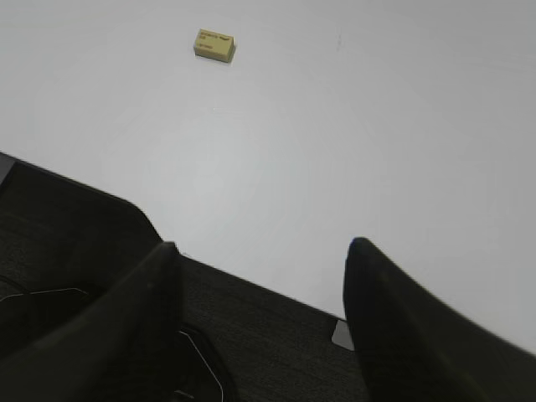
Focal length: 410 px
- Longest side of the eraser — how long in meters? Answer in JSON.
- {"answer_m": 0.034}
- I'm curious how wide the eraser is. Measure in meters. Answer in JSON.
- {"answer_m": 0.022}
